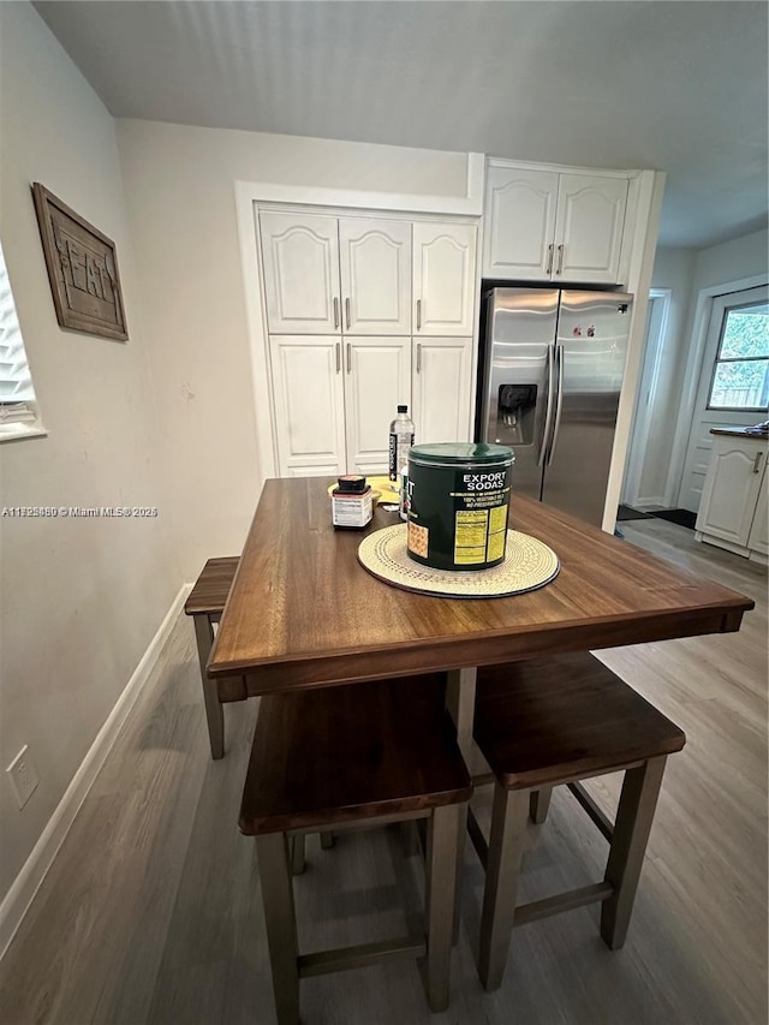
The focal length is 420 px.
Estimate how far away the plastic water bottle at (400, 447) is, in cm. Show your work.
Endpoints: (400, 404), (400, 479)
Physical size ≈ 24.9 cm
Size in pixels = 479 - 404 = 75 px
Depth = focal length · physical size / size in pixels = 420 · 24.9 / 75 = 139.4 cm
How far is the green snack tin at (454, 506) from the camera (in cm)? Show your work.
Endpoints: (460, 442), (460, 570)
Physical size ≈ 21.7 cm
Size in pixels = 570 - 442 = 128 px
Depth = focal length · physical size / size in pixels = 420 · 21.7 / 128 = 71.2 cm
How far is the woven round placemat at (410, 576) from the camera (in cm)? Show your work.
Endpoints: (356, 555), (559, 569)
Physical size ≈ 37.0 cm
Size in pixels = √((559 - 356)² + (569 - 555)²) = 203 px
Depth = focal length · physical size / size in pixels = 420 · 37.0 / 203 = 76.6 cm
